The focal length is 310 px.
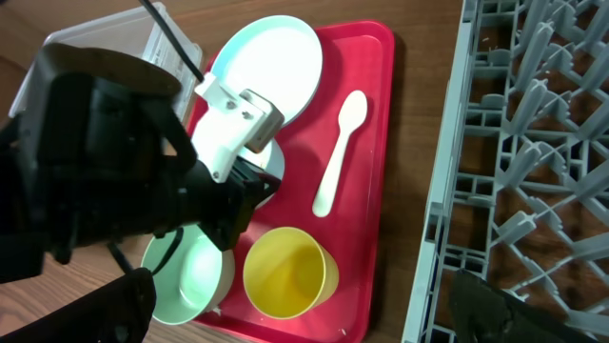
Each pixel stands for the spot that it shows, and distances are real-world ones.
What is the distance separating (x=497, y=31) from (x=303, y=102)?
0.237 metres

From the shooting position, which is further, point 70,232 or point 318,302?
point 318,302

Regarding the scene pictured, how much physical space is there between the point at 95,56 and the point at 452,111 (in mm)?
242

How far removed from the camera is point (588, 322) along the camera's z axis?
228 mm

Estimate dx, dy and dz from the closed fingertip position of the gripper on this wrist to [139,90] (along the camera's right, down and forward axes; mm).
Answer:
(-85, -77, 67)

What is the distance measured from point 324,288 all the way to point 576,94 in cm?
29.6

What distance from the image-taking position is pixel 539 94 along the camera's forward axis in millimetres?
232

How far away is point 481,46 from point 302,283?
331mm

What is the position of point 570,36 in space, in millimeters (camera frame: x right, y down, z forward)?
(272, -135, 310)

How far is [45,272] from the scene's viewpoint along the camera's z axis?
1.682ft

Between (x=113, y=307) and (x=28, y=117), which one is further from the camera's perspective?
(x=28, y=117)

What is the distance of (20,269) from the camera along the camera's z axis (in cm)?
15.9

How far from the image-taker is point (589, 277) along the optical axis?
25.0 cm

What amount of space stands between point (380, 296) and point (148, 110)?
0.870 feet

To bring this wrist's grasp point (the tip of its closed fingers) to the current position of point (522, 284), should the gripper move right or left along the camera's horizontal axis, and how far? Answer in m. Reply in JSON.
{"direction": "right", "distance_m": 0.183}

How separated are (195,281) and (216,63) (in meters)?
0.321

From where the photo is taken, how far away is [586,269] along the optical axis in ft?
0.826

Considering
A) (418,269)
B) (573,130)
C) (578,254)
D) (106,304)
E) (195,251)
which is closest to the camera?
(106,304)

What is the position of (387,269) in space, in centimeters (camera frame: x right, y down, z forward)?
(8.8, 10.0, 31.2)

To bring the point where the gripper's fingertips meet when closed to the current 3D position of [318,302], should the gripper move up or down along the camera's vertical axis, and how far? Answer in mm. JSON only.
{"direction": "down", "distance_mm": 84}

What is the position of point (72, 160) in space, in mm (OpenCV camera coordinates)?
(-120, -5, 161)

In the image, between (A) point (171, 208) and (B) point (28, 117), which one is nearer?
(B) point (28, 117)

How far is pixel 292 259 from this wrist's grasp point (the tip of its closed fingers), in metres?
0.240

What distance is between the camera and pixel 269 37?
1.551ft

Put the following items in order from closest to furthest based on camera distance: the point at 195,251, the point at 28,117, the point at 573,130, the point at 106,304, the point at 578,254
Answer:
the point at 106,304 < the point at 28,117 < the point at 578,254 < the point at 573,130 < the point at 195,251

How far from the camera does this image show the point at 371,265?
1.010 ft

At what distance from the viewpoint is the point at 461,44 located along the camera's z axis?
25.6cm
